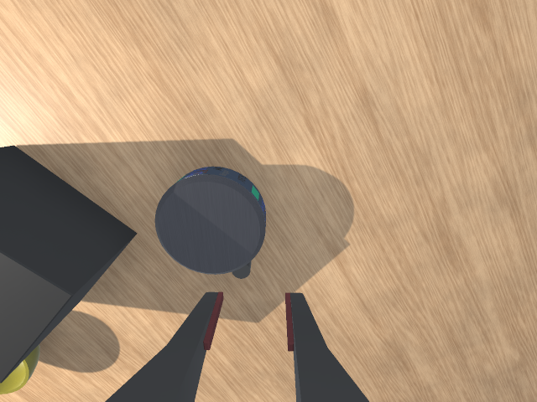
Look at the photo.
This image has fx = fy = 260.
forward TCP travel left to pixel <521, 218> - 118 mm
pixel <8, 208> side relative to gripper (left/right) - left
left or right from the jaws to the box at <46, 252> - left
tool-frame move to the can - 38 mm left, 4 mm up and 77 mm forward
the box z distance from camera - 166 mm
